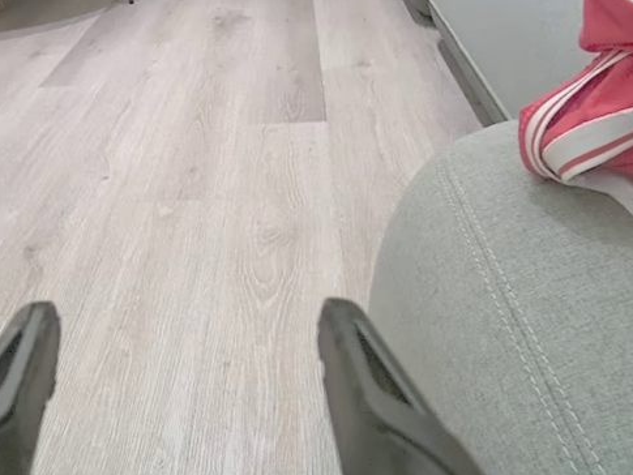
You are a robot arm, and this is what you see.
* **the spot at pixel (517, 358) observed depth:** 0.348 meters.
* **the spot at pixel (359, 28) observed depth:** 1.884 meters.
* **the spot at pixel (324, 245) z distance from camera:** 1.008 meters.
* **the spot at pixel (490, 300) depth from viewpoint:** 0.385 meters.
* **the spot at pixel (432, 362) camera distance:** 0.398 meters.
* **farther target (the spot at pixel (71, 402), the spot at pixel (601, 432)):** The spot at pixel (71, 402).
* **distance between the spot at pixel (359, 28) and the spot at pixel (601, 432):** 1.717 meters.
